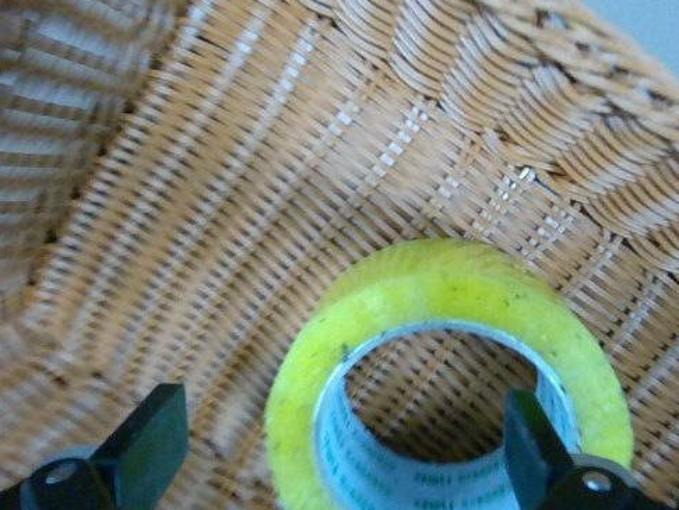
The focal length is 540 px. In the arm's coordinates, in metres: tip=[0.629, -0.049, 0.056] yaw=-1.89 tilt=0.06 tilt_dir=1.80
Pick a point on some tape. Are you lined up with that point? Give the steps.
Tape: pixel (449, 396)
Where the gripper would land: (361, 352)
Error right in the image ≈ 0.035 m
Error up in the image ≈ -0.019 m
Image right, in the arm's axes = (cos(yaw), sin(yaw)) = (cos(-1.89), sin(-1.89)) = (-0.314, -0.949)
Image up, in the arm's axes = (-sin(yaw), cos(yaw)) = (0.949, -0.314)
Move = error right · image right + error up · image up = 0.035 · (-0.314, -0.949) + (-0.019) · (0.949, -0.314) = (-0.029, -0.027) m
New position = tip + move = (0.629, -0.049) + (-0.029, -0.027) = (0.600, -0.076) m
Distance to move = √((-0.029)² + (-0.027)²) = 0.040 m
Lined up (within 0.02 m)? 0.040 ≥ 0.02, so no
